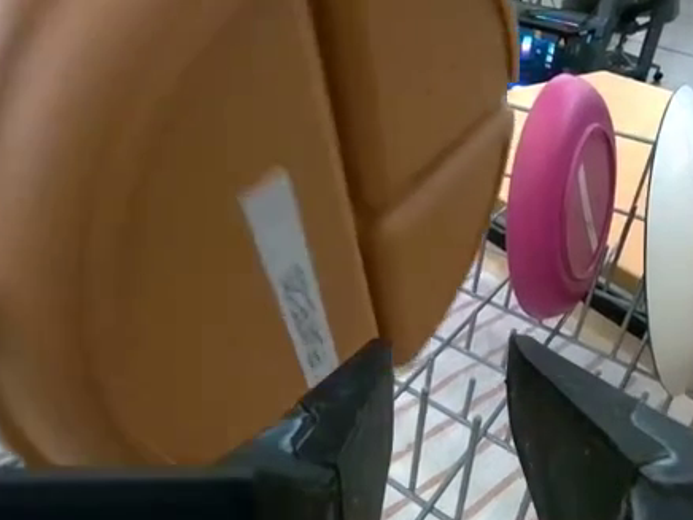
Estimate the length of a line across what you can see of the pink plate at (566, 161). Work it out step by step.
Actual span ≈ 17.6 cm
Edge pixels: (546, 316), (576, 76)
Span in pixels = sqrt((576 - 546)^2 + (316 - 76)^2) = 242 px
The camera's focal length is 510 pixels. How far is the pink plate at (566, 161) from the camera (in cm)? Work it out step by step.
Depth = focal length * actual span / span in pixels = 510 * 17.6 / 242 = 37.1 cm
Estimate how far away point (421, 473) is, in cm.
36.7
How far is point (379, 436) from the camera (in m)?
0.082
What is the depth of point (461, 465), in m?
0.367
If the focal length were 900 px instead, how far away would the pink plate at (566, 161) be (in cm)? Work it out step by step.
Depth = focal length * actual span / span in pixels = 900 * 17.6 / 242 = 65.5 cm
